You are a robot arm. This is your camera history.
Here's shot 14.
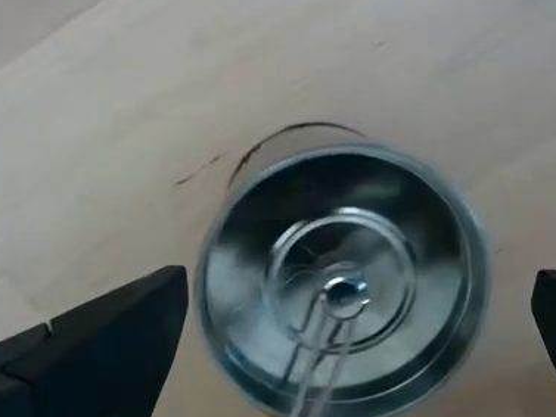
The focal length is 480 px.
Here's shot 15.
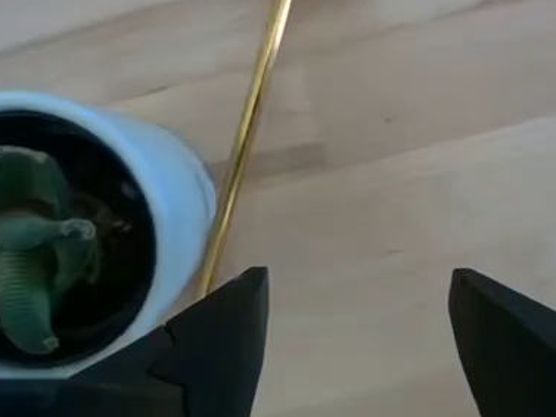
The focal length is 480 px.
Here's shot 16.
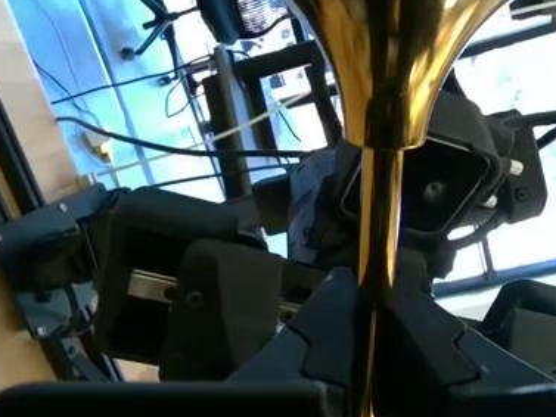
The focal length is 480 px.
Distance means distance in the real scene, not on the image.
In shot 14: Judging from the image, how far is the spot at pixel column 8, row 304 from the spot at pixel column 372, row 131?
Roughly 17.1 centimetres
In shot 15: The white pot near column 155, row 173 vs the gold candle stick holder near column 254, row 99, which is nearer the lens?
The white pot
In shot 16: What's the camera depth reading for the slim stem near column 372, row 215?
Roughly 8.3 centimetres
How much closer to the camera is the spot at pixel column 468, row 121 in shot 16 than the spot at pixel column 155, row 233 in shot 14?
4.0 centimetres
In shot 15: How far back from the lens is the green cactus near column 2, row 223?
Roughly 10.9 centimetres
